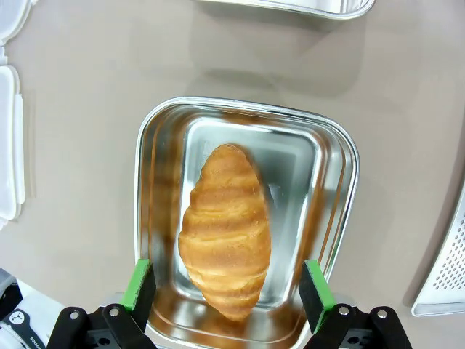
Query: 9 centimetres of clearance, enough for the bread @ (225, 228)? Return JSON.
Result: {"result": true}
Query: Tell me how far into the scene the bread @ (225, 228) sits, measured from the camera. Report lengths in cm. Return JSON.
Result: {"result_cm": 16.8}
